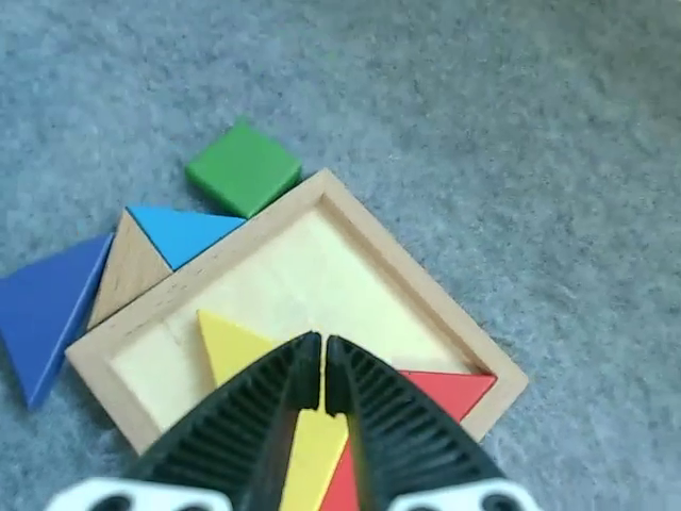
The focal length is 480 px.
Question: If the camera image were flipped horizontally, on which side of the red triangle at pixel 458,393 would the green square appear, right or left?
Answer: right

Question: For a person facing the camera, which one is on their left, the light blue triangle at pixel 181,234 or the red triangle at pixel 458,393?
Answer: the red triangle

